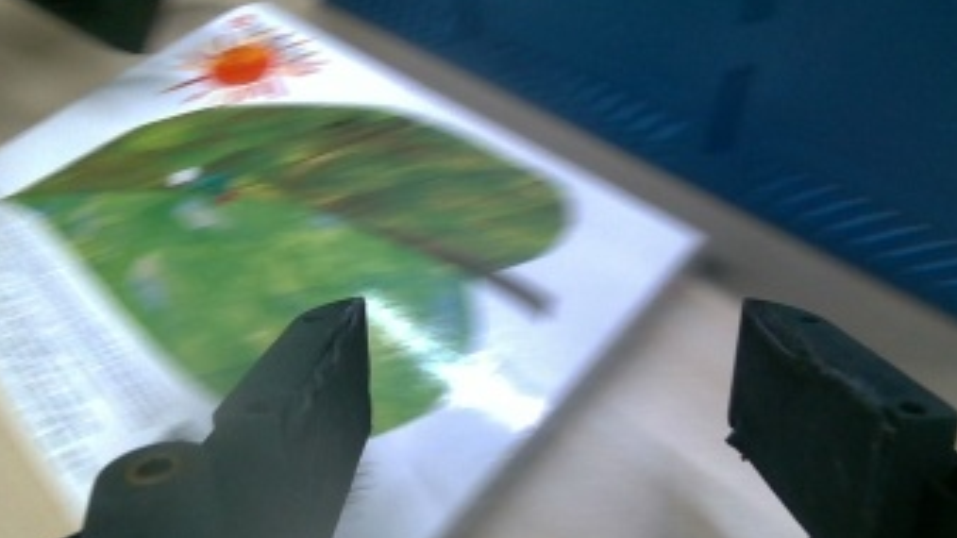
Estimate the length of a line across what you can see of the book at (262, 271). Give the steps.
Real size ≈ 13.6 cm
Edge pixels: (60, 501), (425, 88)
Size in the image = √((425 - 60)² + (501 - 88)²) = 551 px
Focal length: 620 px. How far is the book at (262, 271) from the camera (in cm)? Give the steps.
Distance = focal length · real size / size in the image = 620 · 13.6 / 551 = 15.3 cm
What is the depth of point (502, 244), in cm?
14.6
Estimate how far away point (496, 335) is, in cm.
13.5
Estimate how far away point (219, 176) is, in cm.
16.9
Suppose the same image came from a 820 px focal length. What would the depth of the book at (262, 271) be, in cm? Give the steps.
Distance = focal length · real size / size in the image = 820 · 13.6 / 551 = 20.2 cm
